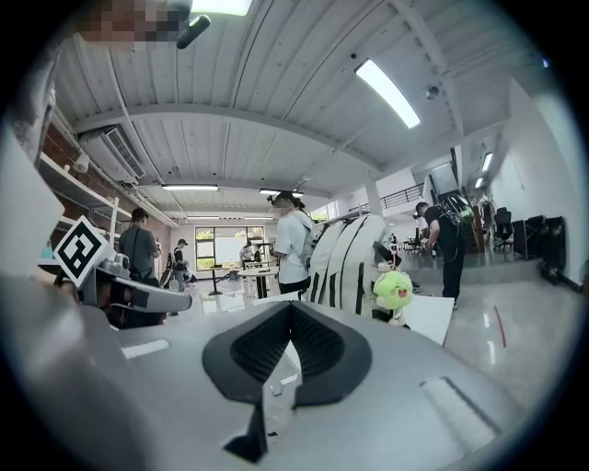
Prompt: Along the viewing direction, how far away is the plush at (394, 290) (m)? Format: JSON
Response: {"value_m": 0.27}

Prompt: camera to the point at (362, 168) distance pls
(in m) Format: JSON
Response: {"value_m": 3.11}

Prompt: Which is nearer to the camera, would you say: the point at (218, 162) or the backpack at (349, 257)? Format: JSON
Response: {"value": "backpack at (349, 257)"}

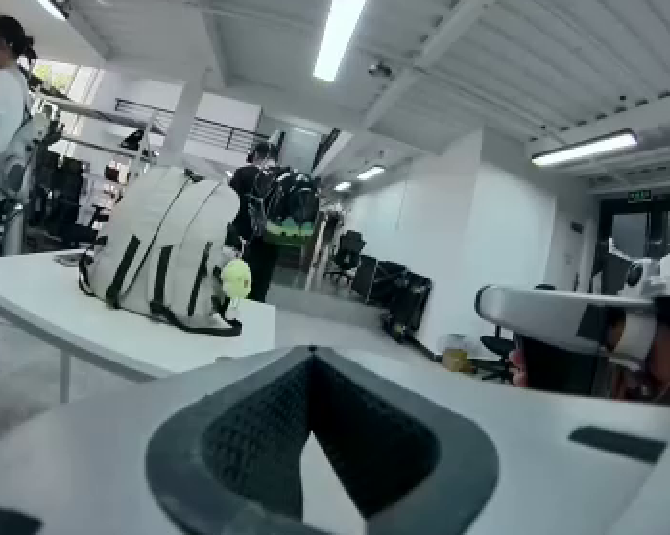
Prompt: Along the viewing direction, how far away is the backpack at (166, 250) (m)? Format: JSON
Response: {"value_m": 0.62}

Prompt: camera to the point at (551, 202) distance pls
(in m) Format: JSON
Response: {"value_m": 3.69}

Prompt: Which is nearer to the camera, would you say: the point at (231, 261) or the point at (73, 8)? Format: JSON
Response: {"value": "point at (231, 261)"}

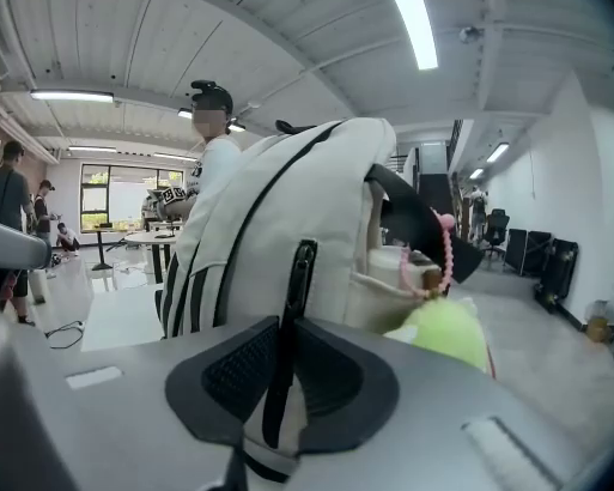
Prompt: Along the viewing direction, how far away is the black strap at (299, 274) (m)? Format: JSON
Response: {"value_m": 0.11}

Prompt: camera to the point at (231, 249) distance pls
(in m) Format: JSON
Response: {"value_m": 0.14}

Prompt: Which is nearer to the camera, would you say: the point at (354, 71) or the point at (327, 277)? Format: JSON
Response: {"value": "point at (327, 277)"}

